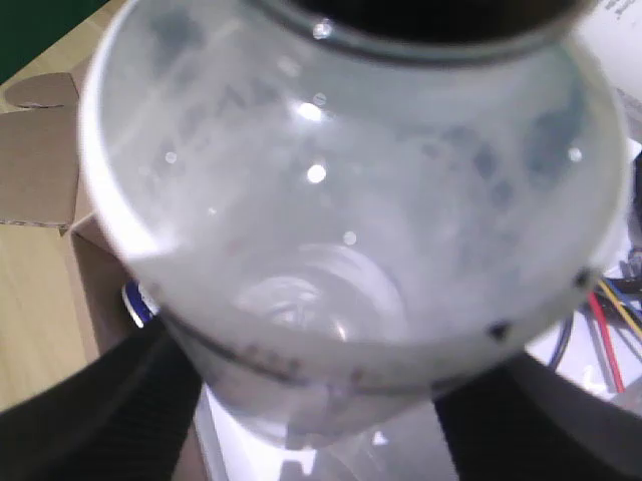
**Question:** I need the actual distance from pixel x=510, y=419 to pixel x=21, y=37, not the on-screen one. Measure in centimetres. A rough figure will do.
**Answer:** 67

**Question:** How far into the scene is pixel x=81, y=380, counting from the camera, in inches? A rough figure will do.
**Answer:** 3

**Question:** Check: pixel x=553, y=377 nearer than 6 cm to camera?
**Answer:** No.

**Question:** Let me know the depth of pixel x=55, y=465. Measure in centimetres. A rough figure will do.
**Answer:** 5

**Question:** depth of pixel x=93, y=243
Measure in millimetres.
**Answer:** 270

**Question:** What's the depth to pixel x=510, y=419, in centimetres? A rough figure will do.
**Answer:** 8

